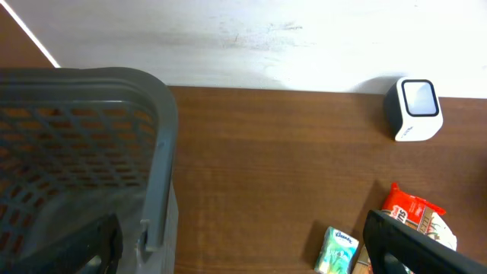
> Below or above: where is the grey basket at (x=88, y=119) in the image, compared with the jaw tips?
above
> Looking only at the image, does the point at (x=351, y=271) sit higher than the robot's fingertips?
no
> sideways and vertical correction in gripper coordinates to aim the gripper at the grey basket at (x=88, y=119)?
17.7 centimeters to the left and 3.2 centimeters down
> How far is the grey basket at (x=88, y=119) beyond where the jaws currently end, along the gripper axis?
18.9 centimeters
